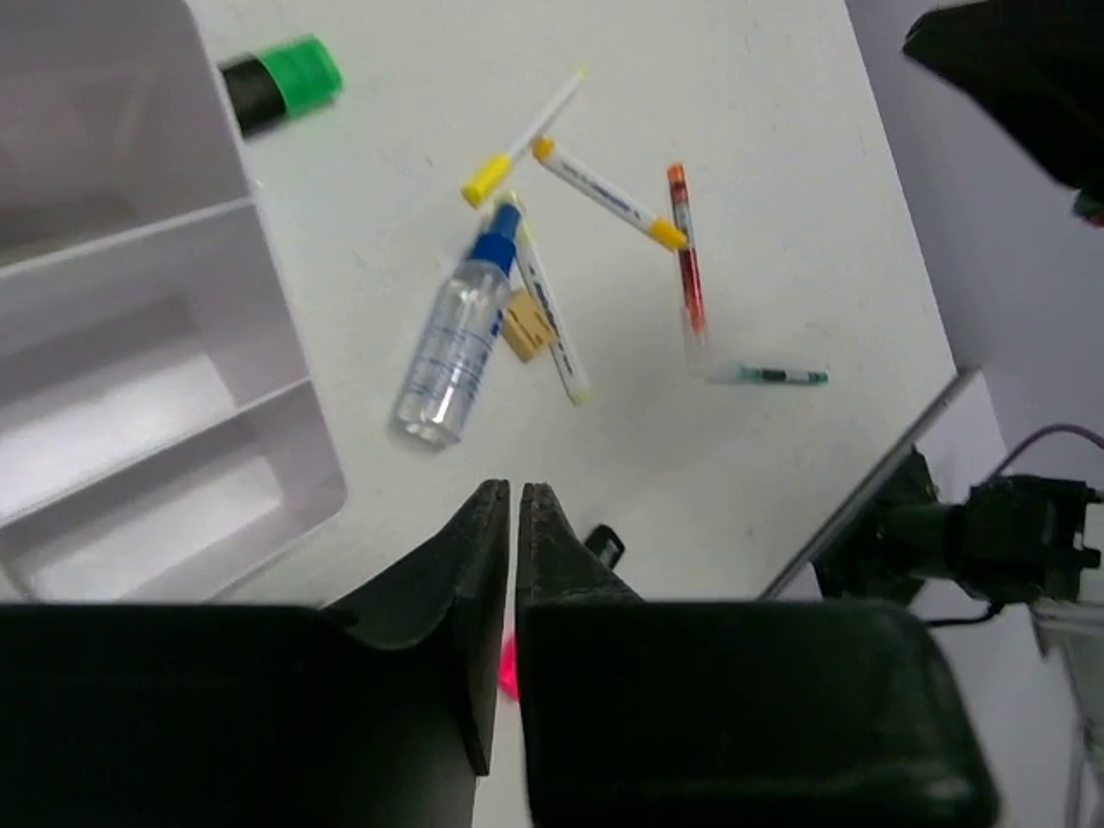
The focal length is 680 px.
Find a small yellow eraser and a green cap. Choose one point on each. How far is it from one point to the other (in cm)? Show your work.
Small yellow eraser: at (526, 328), depth ~ 36.1 cm
Green cap: at (301, 68), depth ~ 29.3 cm
Offset in the image plane ~ 14.4 cm
Depth offset = 36.1 - 29.3 = 6.8 cm
Distance = sqrt(offset in the image plane**2 + depth offset**2) = sqrt(14.4**2 + 6.8**2) = 15.9 cm
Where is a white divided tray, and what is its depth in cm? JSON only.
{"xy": [225, 456], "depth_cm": 27.5}
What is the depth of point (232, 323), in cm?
23.8
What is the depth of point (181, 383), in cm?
26.8
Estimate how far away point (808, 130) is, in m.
0.57
